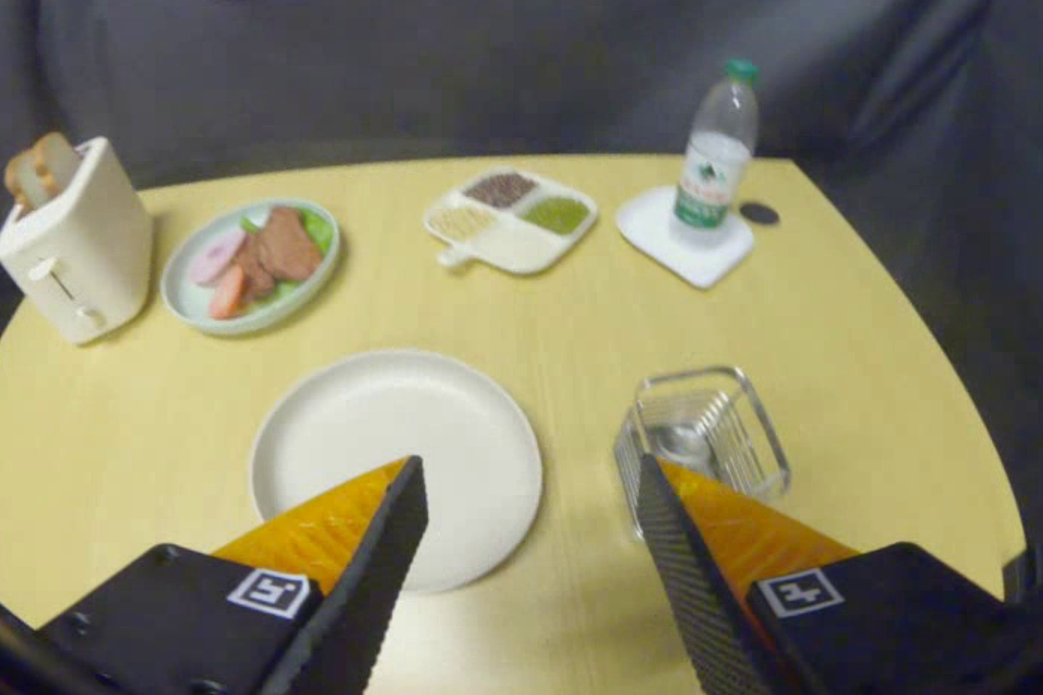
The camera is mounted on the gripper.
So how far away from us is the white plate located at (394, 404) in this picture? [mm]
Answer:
344 mm
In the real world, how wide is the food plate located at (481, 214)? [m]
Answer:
0.180 m
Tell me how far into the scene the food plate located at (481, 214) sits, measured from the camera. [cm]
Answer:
52.5 cm
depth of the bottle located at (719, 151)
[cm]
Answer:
42.8 cm
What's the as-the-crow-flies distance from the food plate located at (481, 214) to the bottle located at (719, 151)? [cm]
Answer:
26.1 cm
